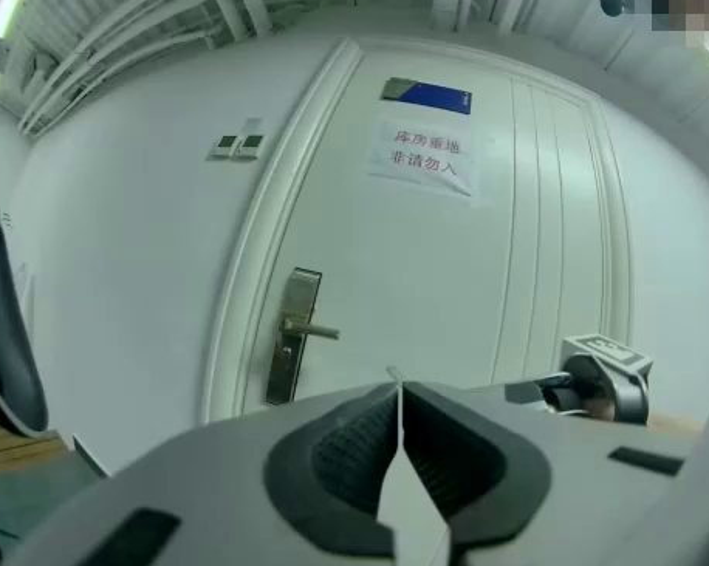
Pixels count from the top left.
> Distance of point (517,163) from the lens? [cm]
49.4 cm.
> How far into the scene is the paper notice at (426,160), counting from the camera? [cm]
53.3 cm.
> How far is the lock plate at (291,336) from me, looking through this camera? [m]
0.511 m.
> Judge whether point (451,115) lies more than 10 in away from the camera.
Yes.
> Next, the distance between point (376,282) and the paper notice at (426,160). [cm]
34.2 cm.
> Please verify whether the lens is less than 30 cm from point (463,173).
No.
